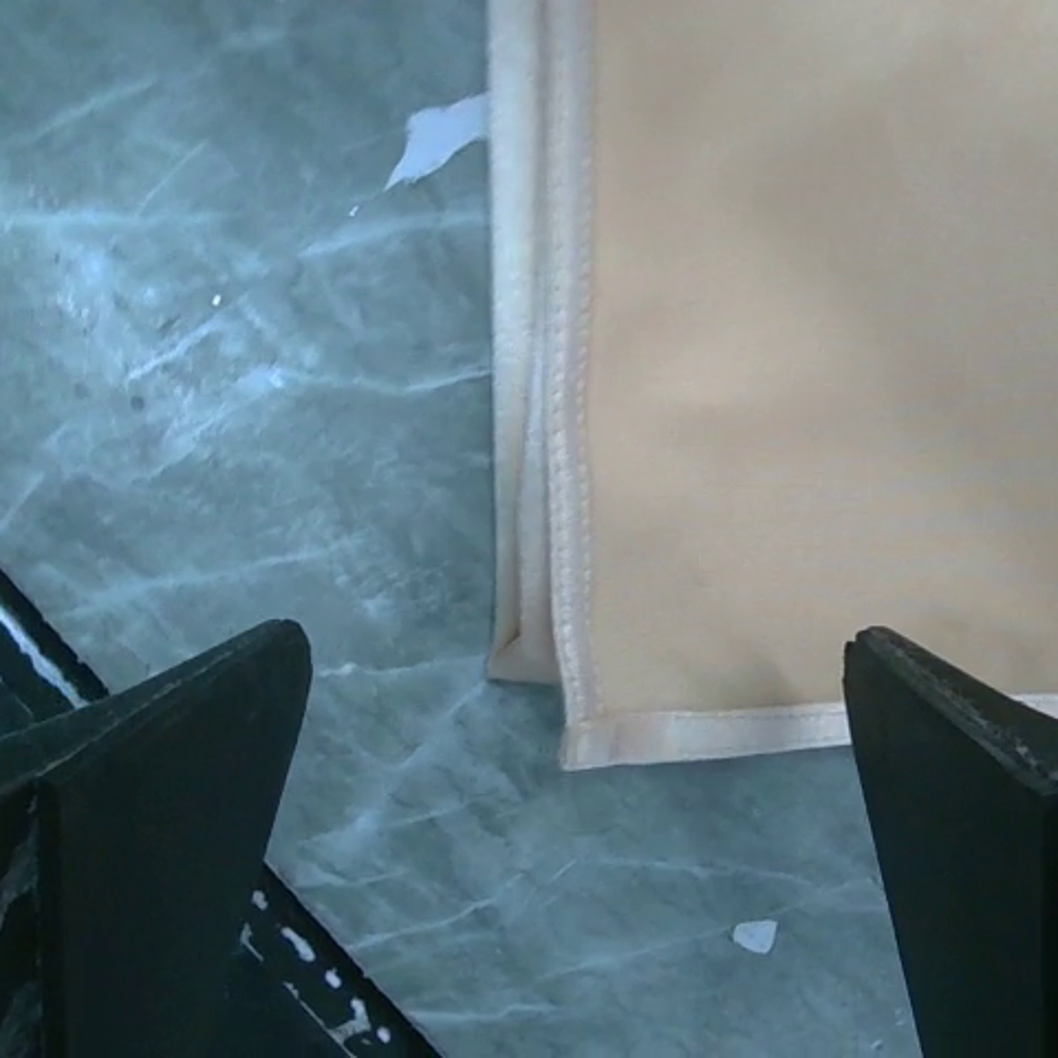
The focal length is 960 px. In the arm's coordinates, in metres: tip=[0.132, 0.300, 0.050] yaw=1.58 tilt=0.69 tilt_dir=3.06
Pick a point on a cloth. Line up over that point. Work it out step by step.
Cloth: at (1012, 292)
Where the gripper would land: (571, 603)
Offset right in the image ≈ 0.088 m
Offset up in the image ≈ 0.056 m
Image right, in the arm's axes = (cos(yaw), sin(yaw)) = (cos(1.58), sin(1.58)) = (-0.009, 1.000)
Image up, in the arm's axes = (-sin(yaw), cos(yaw)) = (-1.000, -0.009)
Move = offset right × image right + offset up × image up = 0.088 × (-0.009, 1.000) + 0.056 × (-1.000, -0.009) = (-0.057, 0.087) m
New position = tip + move = (0.132, 0.300) + (-0.057, 0.087) = (0.075, 0.387) m
Distance to move = √((-0.057)² + 0.087²) = 0.104 m
Lined up to begin with (within 0.02 m)? 0.104 ≥ 0.02, so no
